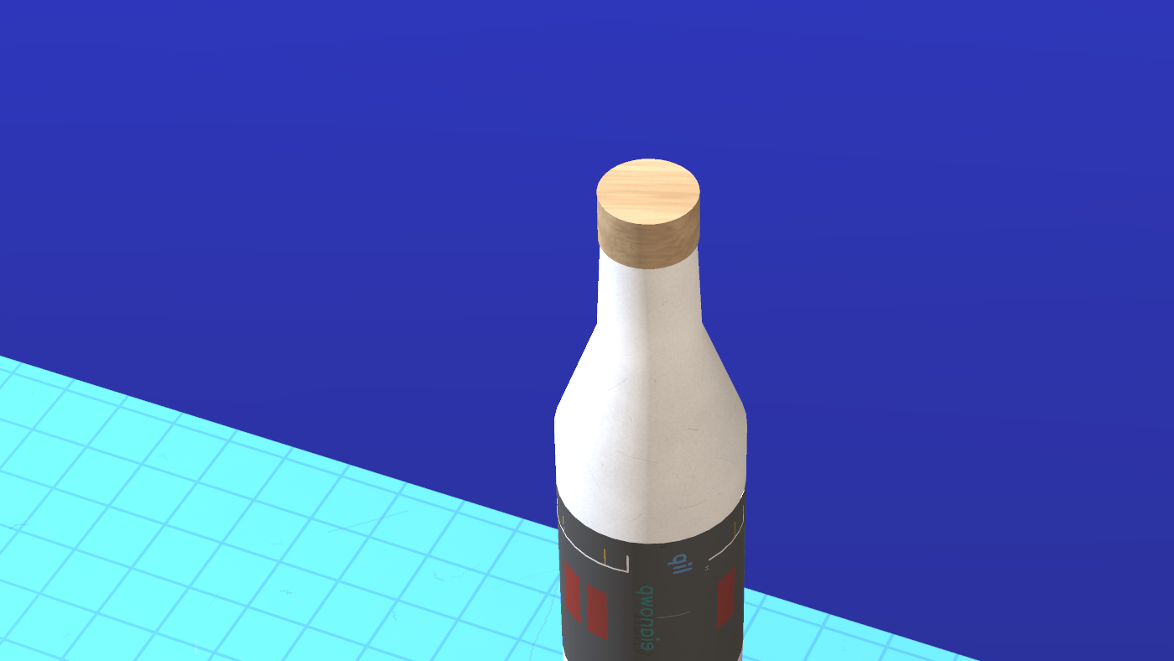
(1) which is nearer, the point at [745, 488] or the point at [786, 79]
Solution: The point at [745, 488] is closer to the camera.
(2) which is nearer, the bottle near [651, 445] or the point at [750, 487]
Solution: The bottle near [651, 445] is closer to the camera.
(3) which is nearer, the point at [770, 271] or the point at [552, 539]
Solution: The point at [552, 539] is closer to the camera.
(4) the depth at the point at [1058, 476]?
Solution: Somewhere near 1.49 meters.
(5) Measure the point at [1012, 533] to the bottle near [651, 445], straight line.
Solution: It's about 0.63 meters.
